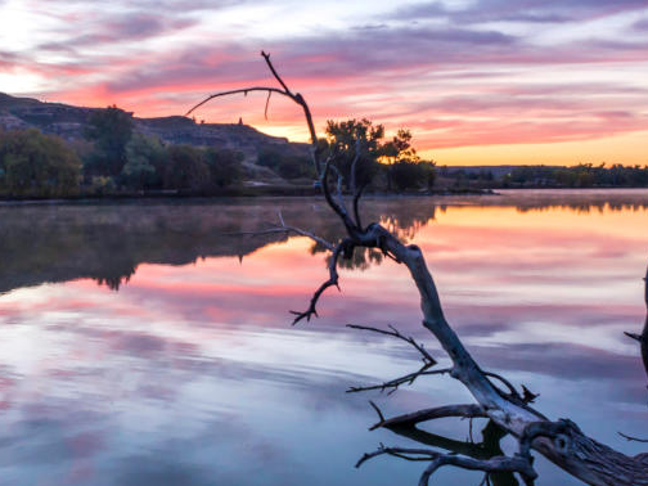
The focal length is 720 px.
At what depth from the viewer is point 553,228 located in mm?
48353

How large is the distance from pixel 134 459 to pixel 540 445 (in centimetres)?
470

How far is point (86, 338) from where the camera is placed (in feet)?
47.5

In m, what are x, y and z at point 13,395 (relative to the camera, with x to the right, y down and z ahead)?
(-4.91, 2.43, 10.62)

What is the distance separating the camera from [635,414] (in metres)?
11.2

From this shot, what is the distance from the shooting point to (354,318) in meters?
17.8

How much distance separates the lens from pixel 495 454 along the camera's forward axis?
31.3 feet

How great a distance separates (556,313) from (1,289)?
50.3 feet

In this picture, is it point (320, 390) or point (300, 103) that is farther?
point (320, 390)

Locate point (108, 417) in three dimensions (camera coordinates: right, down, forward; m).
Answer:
(-3.12, 2.53, 9.91)

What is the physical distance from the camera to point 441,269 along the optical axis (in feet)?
90.0

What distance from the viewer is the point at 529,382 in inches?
497

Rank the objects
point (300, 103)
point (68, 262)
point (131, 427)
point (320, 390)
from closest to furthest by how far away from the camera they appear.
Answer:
point (300, 103), point (131, 427), point (320, 390), point (68, 262)

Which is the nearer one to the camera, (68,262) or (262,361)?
(262,361)

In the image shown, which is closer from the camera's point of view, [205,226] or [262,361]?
[262,361]

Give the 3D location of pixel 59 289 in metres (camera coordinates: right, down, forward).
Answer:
(-8.00, 1.43, 20.59)

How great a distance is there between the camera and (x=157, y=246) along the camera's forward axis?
33404 millimetres

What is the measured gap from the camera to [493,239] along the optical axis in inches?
1584

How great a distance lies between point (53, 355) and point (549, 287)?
15939 mm

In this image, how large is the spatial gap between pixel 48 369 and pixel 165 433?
151 inches

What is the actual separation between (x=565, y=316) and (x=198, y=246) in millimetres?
19390

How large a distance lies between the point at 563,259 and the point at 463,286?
9.68 m

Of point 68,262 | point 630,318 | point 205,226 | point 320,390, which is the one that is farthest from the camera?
point 205,226
